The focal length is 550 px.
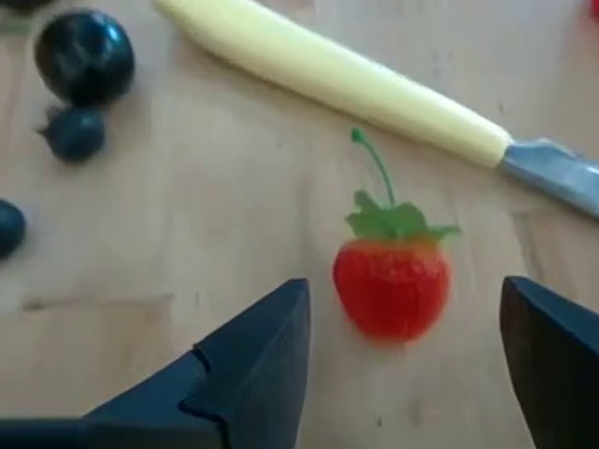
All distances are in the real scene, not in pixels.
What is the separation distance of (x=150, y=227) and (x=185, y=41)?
0.063 metres

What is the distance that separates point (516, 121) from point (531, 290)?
0.075 m

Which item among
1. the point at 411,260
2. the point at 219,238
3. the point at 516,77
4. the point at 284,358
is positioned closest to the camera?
the point at 284,358

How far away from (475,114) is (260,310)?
0.089 m

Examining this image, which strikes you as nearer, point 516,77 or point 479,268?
point 479,268

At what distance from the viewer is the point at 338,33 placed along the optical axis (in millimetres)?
171

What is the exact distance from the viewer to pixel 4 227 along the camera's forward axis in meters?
0.134

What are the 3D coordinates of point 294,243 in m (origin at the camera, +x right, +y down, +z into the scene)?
(-0.001, 0.005, 0.138)

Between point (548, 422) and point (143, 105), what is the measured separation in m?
0.129

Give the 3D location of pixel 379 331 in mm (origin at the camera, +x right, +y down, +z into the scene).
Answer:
(18, 23, 120)

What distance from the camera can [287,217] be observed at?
142mm

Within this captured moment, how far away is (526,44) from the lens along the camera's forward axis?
0.167 meters

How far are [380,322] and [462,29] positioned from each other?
0.343 ft

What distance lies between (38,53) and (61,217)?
0.043 metres

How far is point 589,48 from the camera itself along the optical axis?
16.6cm

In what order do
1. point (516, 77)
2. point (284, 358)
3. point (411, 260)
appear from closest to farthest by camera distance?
point (284, 358) < point (411, 260) < point (516, 77)

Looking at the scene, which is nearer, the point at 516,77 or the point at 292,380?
the point at 292,380

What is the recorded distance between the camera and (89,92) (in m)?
0.147

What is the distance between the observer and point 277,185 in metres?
0.146

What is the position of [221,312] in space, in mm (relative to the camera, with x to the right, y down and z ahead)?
(-18, 20, 131)

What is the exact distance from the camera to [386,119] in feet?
0.484

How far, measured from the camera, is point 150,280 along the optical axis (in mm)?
135
